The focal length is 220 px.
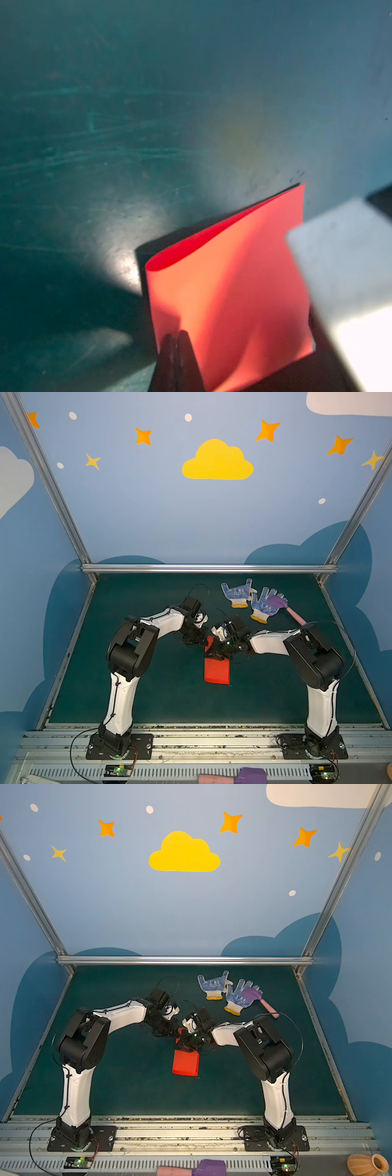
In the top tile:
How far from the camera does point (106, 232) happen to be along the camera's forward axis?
6.7 cm

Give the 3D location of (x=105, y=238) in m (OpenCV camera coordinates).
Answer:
(-0.029, 0.013, 0.068)

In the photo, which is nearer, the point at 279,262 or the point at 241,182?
the point at 241,182

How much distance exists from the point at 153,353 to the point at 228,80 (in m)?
0.106

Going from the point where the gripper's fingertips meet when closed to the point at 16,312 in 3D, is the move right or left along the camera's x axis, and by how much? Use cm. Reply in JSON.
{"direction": "left", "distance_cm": 4.2}

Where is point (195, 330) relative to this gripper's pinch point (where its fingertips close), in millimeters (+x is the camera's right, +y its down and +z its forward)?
(9, 2, 9)

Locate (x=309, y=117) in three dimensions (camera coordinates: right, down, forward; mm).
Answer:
(55, -36, 116)

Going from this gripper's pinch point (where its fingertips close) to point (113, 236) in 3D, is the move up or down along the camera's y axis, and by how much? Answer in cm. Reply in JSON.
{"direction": "up", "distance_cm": 4.5}

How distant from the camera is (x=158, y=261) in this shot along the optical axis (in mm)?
80

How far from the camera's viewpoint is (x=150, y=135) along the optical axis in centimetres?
7.0

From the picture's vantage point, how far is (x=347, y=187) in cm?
15.6

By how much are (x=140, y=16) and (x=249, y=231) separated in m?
0.088

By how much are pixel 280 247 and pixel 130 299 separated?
0.087 m

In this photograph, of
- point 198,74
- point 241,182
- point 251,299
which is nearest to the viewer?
point 198,74

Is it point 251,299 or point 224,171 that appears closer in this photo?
point 224,171

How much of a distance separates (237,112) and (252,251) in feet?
0.207

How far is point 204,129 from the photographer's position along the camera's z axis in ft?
0.267

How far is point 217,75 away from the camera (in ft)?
0.263

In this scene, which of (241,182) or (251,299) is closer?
(241,182)

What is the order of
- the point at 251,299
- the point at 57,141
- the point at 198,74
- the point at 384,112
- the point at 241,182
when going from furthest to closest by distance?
1. the point at 384,112
2. the point at 251,299
3. the point at 241,182
4. the point at 198,74
5. the point at 57,141

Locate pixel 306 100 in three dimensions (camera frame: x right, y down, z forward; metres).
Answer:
(0.051, -0.041, 0.111)

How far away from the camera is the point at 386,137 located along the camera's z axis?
172mm

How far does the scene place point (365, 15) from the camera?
124 mm

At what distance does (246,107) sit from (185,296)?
0.076 meters

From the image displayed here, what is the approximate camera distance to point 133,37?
62mm

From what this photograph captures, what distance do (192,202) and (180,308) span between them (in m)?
0.043

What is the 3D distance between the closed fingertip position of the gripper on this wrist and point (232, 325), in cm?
4.0
